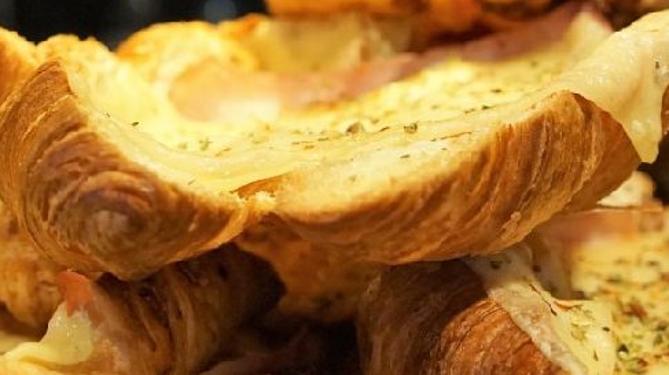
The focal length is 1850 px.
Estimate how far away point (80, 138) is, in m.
0.34
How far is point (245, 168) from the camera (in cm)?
35.6
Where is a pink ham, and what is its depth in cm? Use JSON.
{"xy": [348, 83], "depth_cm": 42.1}
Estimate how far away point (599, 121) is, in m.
0.36
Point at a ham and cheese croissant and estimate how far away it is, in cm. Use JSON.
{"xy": [335, 151], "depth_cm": 35.6}
